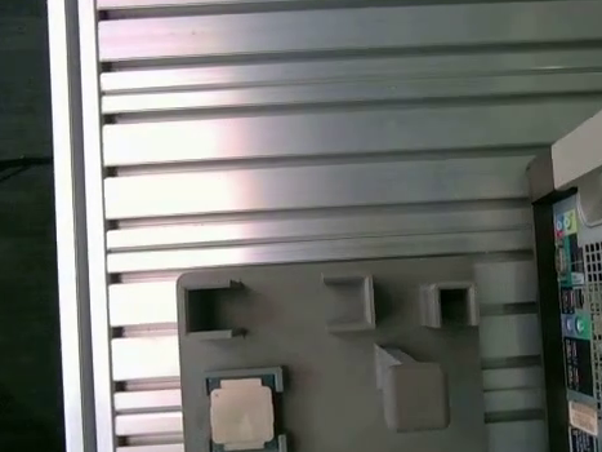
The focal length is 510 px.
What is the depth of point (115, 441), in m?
0.376
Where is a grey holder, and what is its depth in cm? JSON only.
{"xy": [415, 393], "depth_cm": 23.3}
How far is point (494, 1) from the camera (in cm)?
39.0
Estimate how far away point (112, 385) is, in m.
0.377
